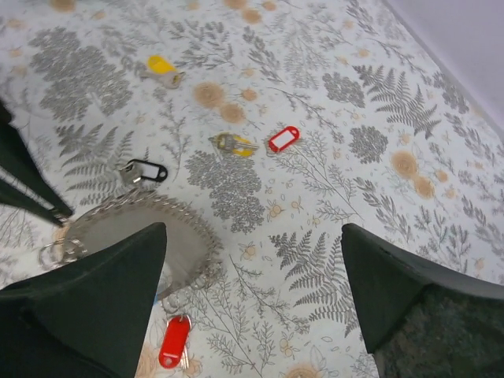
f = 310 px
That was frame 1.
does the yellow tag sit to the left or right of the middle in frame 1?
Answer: Left.
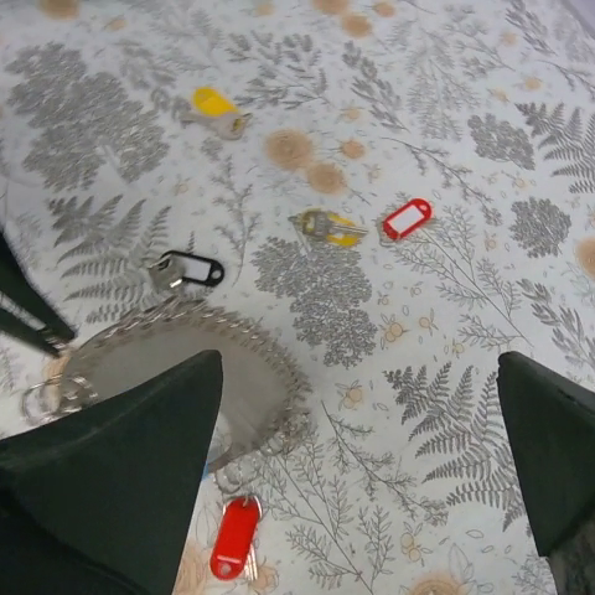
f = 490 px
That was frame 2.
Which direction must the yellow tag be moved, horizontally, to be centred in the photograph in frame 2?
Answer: Right.
